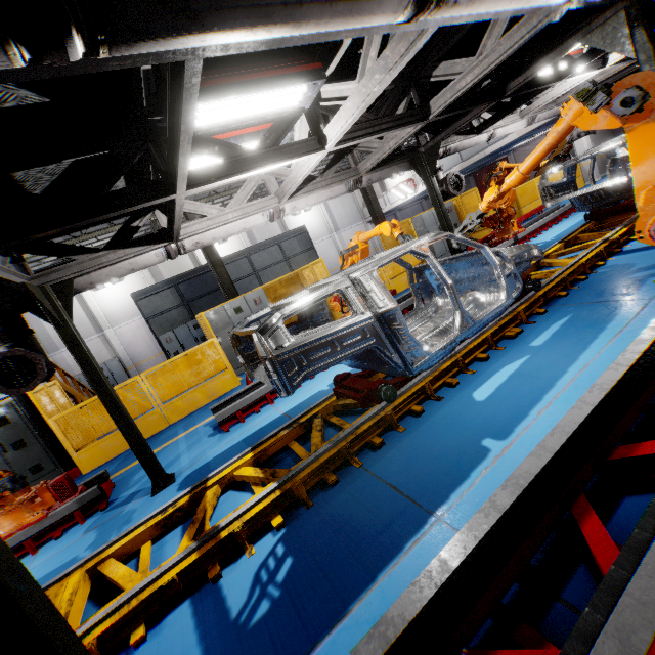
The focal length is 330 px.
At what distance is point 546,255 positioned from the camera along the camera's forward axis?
717 centimetres

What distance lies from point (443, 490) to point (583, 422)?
3.79ft

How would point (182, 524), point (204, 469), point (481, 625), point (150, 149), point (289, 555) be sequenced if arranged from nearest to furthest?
1. point (481, 625)
2. point (289, 555)
3. point (150, 149)
4. point (182, 524)
5. point (204, 469)

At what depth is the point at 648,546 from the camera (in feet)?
4.99

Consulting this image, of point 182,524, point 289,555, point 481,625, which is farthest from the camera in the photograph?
point 182,524

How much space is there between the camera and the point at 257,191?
1016 inches

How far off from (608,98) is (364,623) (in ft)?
14.7

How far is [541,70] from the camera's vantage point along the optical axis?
530 cm

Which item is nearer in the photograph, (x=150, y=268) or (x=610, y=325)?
(x=610, y=325)

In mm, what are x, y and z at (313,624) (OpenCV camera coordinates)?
(-91, 1949, 2146)

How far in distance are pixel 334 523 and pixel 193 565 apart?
54.2 inches

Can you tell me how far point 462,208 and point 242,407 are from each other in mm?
13172

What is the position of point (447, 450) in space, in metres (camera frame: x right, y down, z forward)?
(1.15, 1.18, 3.12)

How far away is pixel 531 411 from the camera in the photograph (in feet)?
10.2

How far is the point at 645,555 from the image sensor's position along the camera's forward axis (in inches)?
55.8

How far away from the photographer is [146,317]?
51.7 ft

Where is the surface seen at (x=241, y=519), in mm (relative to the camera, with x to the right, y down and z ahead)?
(-830, 1841, 3143)

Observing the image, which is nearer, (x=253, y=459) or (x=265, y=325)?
(x=265, y=325)

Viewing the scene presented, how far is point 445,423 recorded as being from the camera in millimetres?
3531

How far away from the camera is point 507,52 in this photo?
392 centimetres

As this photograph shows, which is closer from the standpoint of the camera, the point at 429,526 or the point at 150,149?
the point at 429,526

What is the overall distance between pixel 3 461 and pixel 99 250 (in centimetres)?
693

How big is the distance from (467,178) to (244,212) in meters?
36.1
